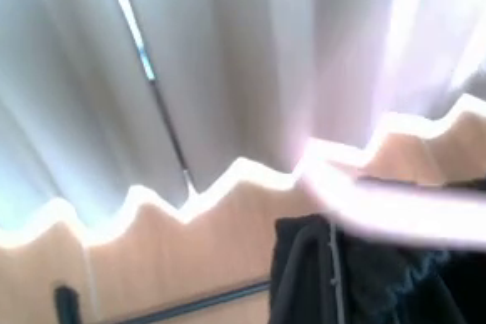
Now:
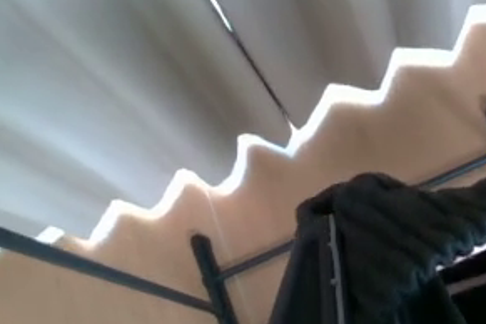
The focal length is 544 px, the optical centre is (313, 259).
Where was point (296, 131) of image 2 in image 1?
[195, 195]
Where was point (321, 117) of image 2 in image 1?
[225, 190]
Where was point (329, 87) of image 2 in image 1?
[239, 160]
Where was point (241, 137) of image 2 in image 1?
[134, 187]
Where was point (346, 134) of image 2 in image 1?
[248, 213]
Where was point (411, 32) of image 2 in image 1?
[332, 123]
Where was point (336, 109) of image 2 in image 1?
[242, 186]
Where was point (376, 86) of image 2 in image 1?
[288, 170]
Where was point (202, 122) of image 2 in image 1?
[98, 165]
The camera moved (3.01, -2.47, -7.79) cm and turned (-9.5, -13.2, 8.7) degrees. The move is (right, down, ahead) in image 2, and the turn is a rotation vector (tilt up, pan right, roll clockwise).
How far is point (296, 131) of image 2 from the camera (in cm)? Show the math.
In image 1: (195, 195)
Lens distortion: small
Without the rotation = (195, 195) rotated by (9.5, 13.2, -8.7) degrees = (305, 113)
Parallax in y = 113 - 131 = -18 px
Pixels from centre = 113 - 259 = -146 px
Depth = (focal length * move down - pixels from centre * move ahead) / parallax = (544 * (-2.47) - (-146) * (-7.79)) / (-18) = (-1343.68 - 1137.34) / (-18) = -2481.02 / (-18) = 137.8 cm
